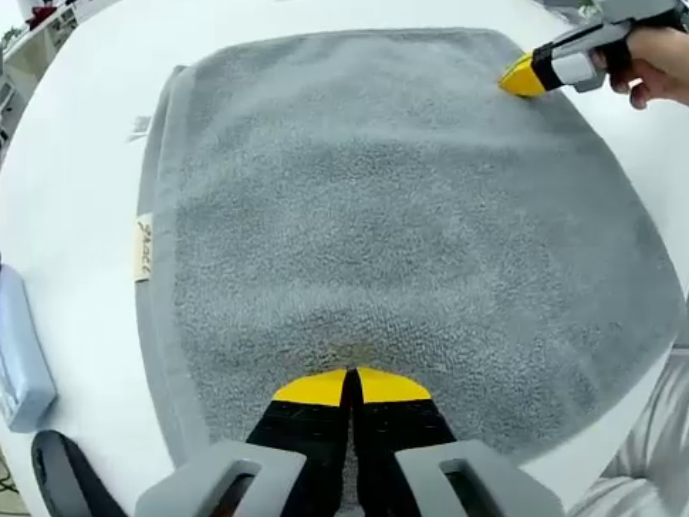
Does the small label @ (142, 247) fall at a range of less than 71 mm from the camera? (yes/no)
no
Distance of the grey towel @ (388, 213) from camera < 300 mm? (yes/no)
yes
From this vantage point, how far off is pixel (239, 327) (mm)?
129 mm
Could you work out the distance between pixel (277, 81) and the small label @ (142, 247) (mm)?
148 mm
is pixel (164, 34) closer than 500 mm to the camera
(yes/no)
yes
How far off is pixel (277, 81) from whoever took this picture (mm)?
191 mm
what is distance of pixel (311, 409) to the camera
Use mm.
82 mm
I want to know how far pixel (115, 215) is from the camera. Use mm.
158 mm
